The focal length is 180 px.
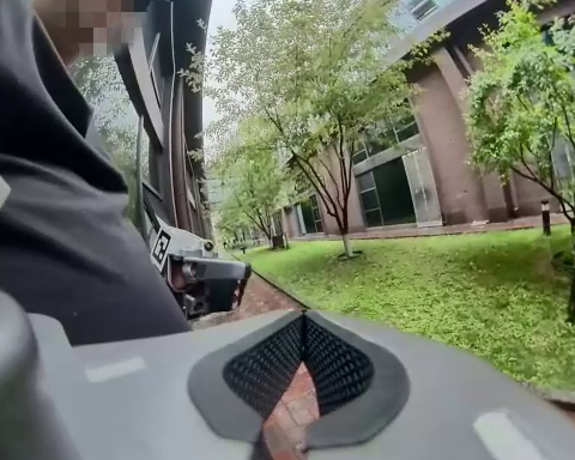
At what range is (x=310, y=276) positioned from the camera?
332.0 centimetres

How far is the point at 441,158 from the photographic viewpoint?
3.826 meters

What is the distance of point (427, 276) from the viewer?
1.874m

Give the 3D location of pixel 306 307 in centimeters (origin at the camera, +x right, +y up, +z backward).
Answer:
(22.6, -99.1, -221.0)

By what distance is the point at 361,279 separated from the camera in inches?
98.35

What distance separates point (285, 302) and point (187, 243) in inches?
97.32

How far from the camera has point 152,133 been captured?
1.898 metres

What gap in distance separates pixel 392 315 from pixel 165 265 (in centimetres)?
181.1

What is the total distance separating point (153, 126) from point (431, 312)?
11.812 feet

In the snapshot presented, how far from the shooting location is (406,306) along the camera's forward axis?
148.9 cm

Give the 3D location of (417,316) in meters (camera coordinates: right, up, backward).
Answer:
(1.120, -0.774, -1.269)

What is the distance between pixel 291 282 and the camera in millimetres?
3279

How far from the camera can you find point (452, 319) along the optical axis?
1027 mm

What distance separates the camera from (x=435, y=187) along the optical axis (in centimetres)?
420.0

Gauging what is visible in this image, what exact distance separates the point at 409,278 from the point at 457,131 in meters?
4.468

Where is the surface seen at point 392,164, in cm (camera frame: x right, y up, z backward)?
(358.2, 226.6, -543.1)

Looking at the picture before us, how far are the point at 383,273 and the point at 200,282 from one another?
2745 millimetres
